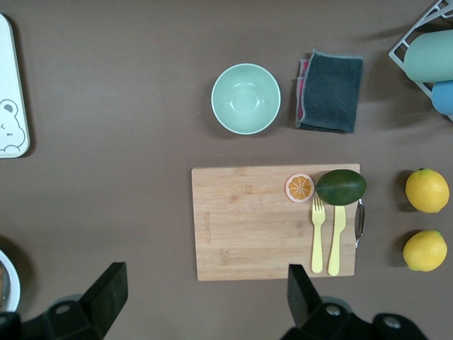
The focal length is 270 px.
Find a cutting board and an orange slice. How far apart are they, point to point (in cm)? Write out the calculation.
Cutting board: at (252, 231), depth ≈ 55.5 cm
Orange slice: at (299, 187), depth ≈ 53.5 cm
Gap across the image ≈ 12.9 cm
Depth gap = 55.5 − 53.5 = 2.0 cm
Straight-line distance = √(gap across the image² + depth gap²) = √(12.9² + 2.0²) = 13.1 cm
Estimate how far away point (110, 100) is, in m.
0.527
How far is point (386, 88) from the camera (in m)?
0.521
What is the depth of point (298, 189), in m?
0.536
